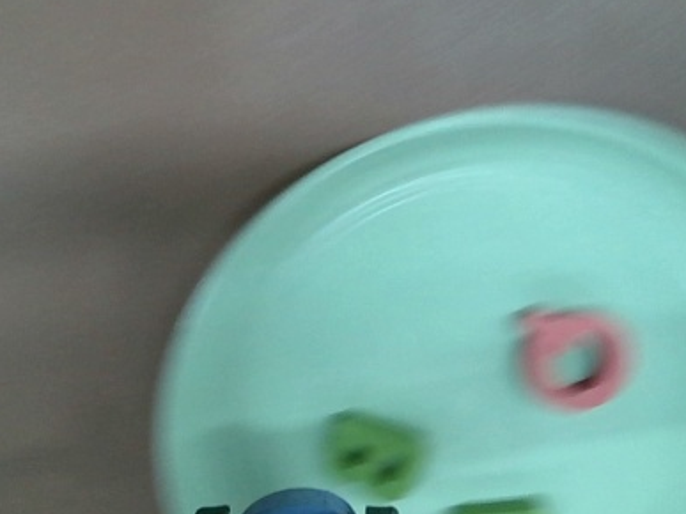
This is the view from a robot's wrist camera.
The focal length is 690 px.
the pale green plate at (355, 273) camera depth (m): 0.209
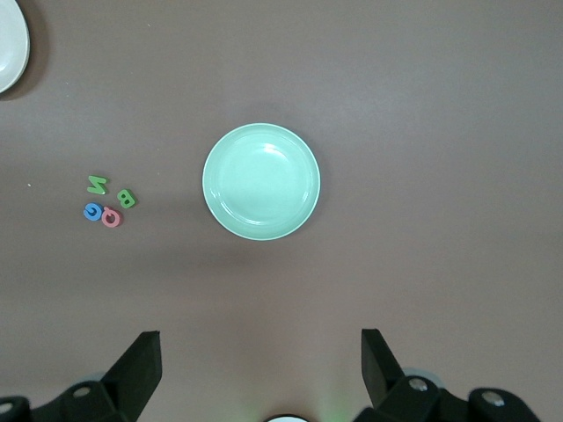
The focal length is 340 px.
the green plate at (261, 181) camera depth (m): 0.595
